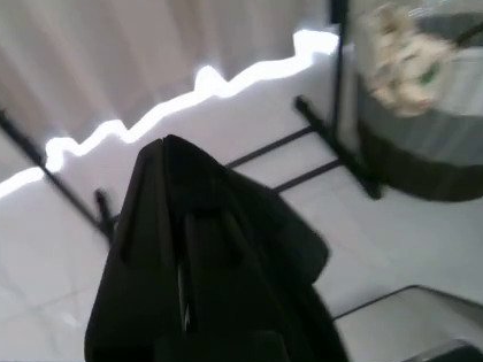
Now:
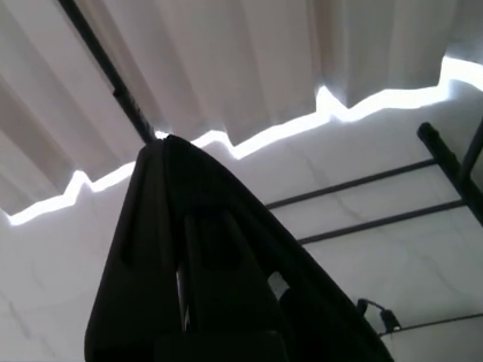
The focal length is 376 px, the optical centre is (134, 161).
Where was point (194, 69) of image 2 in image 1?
[70, 60]
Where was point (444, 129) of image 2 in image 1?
[313, 98]
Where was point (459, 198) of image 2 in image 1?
[335, 158]
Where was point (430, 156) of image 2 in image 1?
[308, 124]
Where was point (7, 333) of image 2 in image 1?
out of view
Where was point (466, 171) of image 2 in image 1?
[332, 132]
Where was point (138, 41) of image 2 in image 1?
[2, 33]
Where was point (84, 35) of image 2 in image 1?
out of view
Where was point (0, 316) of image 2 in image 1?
out of view
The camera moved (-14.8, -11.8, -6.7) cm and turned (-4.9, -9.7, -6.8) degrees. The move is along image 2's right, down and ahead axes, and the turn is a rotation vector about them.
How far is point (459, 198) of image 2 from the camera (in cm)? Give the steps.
In image 1: (335, 158)
Lens distortion: small
With the camera's turn undone = (335, 158) rotated by (4.9, 9.7, 6.8) degrees = (427, 154)
Parallax in y = 154 - 198 = -44 px
Pixels from centre = 154 - 161 = -7 px
Depth = (focal length · move down - pixels from centre · move ahead) / parallax = (376 · (-11.8) - (-7) · (-6.7)) / (-44) = (-4436.8 - 46.9) / (-44) = -4483.7 / (-44) = 101.9 cm
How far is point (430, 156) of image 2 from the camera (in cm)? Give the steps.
In image 1: (308, 124)
Lens distortion: small
With the camera's turn undone = (308, 124) rotated by (4.9, 9.7, 6.8) degrees = (401, 113)
Parallax in y = 113 - 156 = -43 px
Pixels from centre = 113 - 161 = -48 px
Depth = (focal length · move down - pixels from centre · move ahead) / parallax = (376 · (-11.8) - (-48) · (-6.7)) / (-43) = (-4436.8 - 321.6) / (-43) = -4758.4 / (-43) = 110.7 cm
